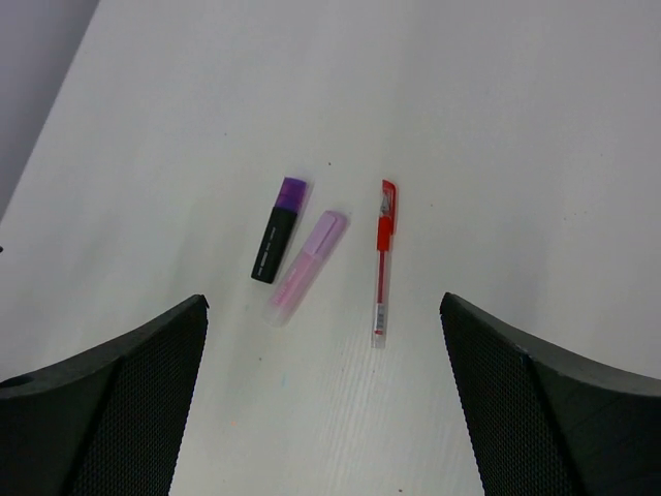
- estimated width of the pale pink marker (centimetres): 2
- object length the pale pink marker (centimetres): 12
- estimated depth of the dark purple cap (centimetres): 39
